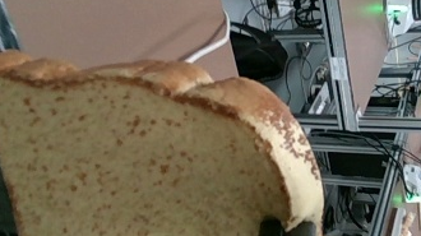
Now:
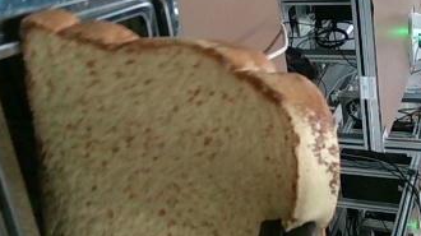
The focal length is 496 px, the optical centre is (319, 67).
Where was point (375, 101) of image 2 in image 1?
[346, 81]
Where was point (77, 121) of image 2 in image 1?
moved
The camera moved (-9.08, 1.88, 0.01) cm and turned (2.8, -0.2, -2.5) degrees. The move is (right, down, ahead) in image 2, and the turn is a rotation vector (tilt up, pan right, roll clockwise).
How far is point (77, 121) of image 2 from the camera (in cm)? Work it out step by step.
In image 1: it moved, so can't triangulate
Depth by eye ~ 17.6 cm
